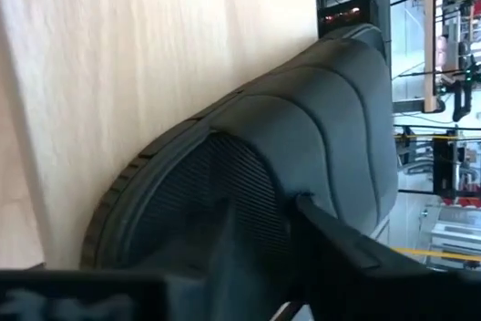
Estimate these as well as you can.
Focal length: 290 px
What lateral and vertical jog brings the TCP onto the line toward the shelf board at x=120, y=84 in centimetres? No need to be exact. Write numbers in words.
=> five centimetres to the left, then four centimetres up
